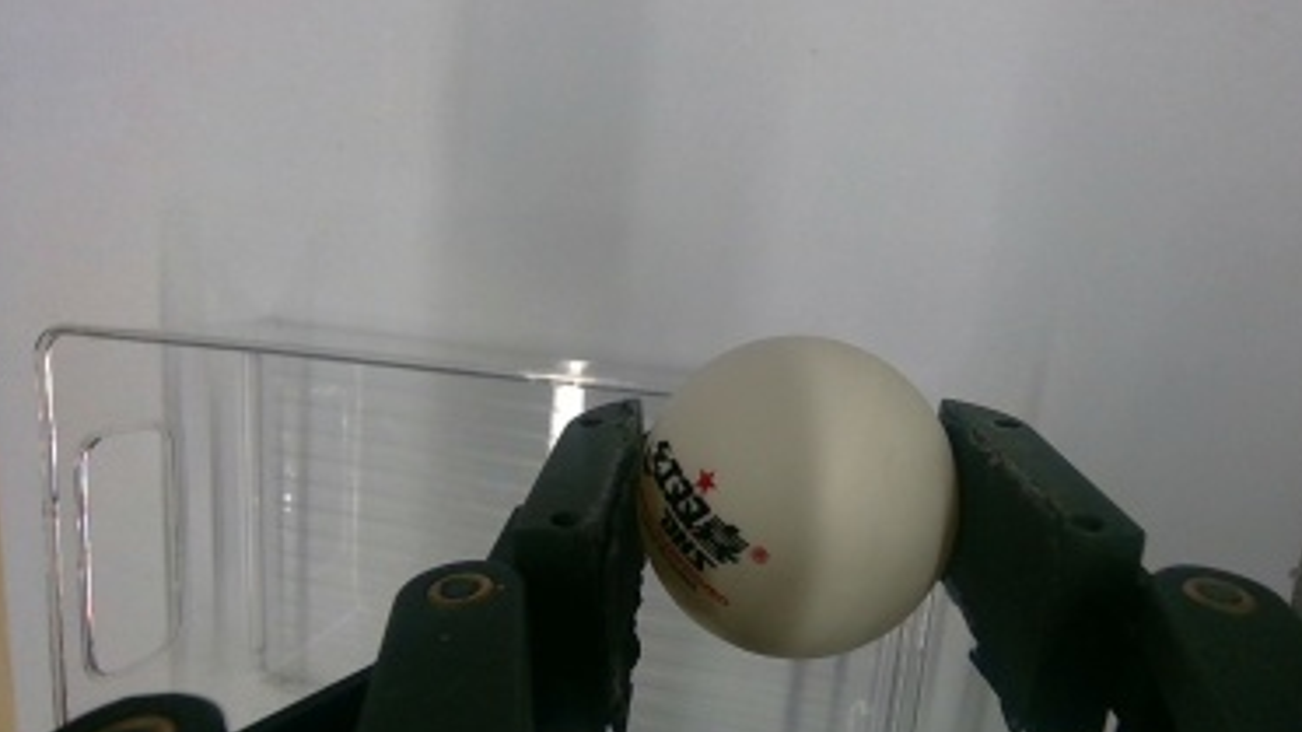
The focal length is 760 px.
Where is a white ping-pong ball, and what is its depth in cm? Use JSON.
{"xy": [796, 492], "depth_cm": 7.1}
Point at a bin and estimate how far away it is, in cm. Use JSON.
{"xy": [159, 502], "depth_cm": 30.9}
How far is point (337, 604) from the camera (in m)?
0.302
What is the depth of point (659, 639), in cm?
28.0
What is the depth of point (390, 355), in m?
0.278
